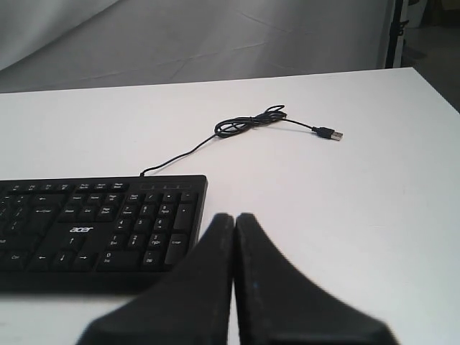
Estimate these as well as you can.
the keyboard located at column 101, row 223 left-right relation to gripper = left
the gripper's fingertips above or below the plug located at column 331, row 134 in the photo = below
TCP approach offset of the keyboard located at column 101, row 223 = 20.7 centimeters
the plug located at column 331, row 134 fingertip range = 38.9 centimeters
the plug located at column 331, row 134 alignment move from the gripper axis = right by 14.0 centimeters and down by 6.3 centimeters
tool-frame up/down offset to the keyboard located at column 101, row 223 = down by 10.9 centimeters
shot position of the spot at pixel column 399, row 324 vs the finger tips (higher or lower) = lower
